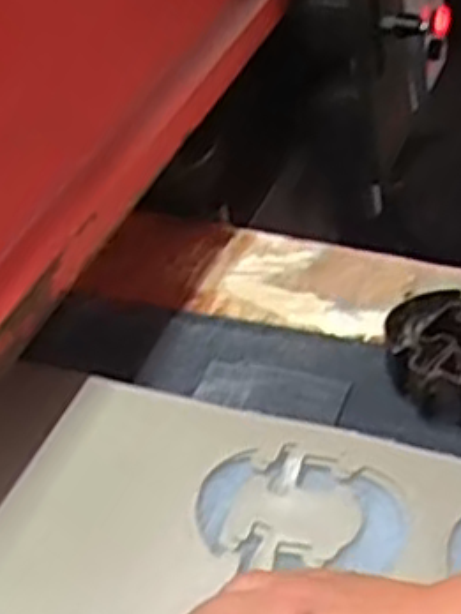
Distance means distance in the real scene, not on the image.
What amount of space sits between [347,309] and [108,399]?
192 mm

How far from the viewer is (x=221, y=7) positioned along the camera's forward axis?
83.1 centimetres

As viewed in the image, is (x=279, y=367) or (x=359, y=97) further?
(x=359, y=97)

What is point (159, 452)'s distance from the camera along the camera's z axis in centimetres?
61.9

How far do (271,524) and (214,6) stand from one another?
1.477 feet

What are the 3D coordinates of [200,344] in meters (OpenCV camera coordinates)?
(-0.020, 0.027, 0.731)

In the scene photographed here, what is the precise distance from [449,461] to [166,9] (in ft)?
1.333

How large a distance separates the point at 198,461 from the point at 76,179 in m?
0.211

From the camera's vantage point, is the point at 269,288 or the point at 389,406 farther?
the point at 269,288

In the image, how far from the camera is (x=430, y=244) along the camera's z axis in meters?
2.179

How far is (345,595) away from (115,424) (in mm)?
235

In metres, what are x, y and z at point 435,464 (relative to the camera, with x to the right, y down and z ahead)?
(0.118, 0.091, 0.573)

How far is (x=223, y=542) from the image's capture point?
571 millimetres

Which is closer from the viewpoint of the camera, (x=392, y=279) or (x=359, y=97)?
(x=392, y=279)

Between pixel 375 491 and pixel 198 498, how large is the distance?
102 millimetres

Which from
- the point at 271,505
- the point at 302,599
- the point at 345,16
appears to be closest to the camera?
the point at 302,599

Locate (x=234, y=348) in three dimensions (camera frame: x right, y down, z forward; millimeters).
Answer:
(4, 29, 723)

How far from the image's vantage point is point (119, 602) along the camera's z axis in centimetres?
55.6

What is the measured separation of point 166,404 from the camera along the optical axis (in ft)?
2.124

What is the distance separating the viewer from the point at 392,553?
54.5 centimetres

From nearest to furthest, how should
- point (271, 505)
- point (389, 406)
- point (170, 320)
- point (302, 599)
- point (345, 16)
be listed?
point (302, 599) < point (271, 505) < point (389, 406) < point (170, 320) < point (345, 16)

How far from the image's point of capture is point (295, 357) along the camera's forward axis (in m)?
0.715

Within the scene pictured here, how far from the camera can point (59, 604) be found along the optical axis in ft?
1.859
